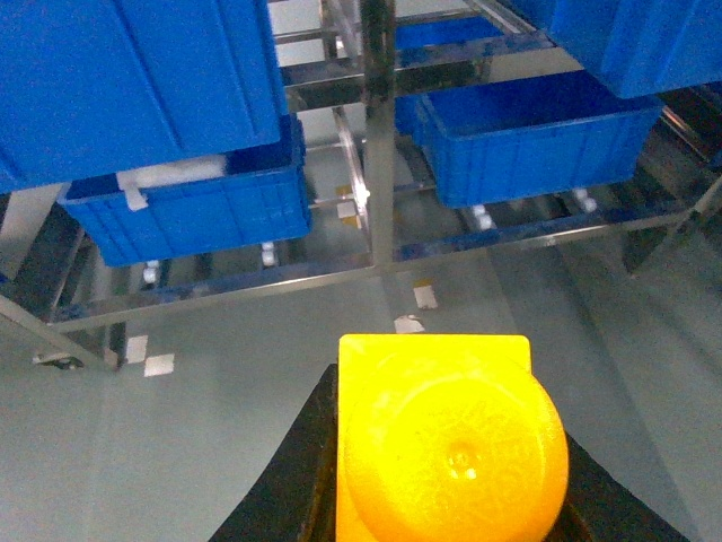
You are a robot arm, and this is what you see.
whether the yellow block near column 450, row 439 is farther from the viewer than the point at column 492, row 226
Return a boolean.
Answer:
false
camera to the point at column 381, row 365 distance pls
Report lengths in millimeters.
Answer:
approximately 73 millimeters
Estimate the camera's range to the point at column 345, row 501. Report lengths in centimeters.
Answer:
approximately 7.2 centimeters
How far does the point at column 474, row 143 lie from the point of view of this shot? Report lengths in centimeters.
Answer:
approximately 83.2 centimeters
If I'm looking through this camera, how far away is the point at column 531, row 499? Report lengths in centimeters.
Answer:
approximately 6.1 centimeters
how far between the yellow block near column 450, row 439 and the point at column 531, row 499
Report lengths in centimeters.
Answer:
approximately 1.3 centimeters
